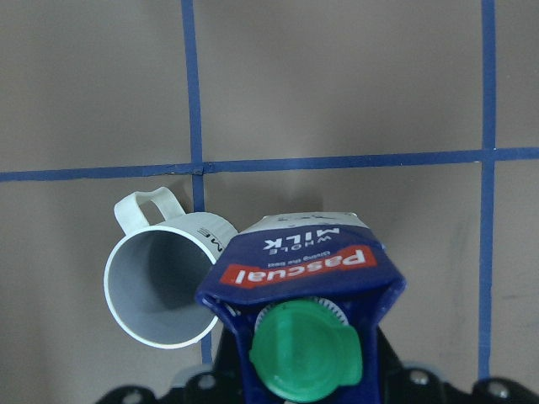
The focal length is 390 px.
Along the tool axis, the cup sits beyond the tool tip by 16.1 cm.
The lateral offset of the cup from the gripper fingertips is 10.7 cm to the left.
